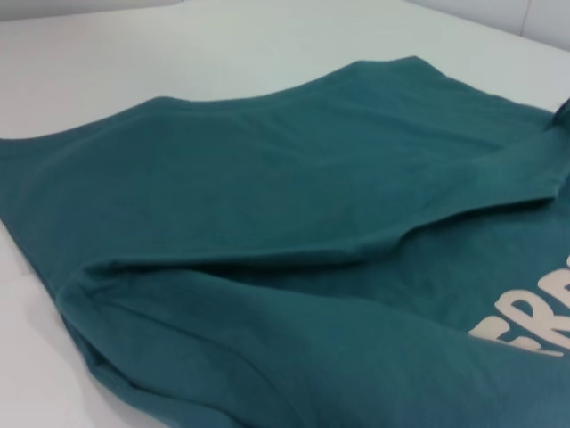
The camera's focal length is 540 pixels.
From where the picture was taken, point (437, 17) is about 35.5 inches away.
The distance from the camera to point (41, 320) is 11.2 inches.
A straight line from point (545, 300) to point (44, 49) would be 23.8 inches long.
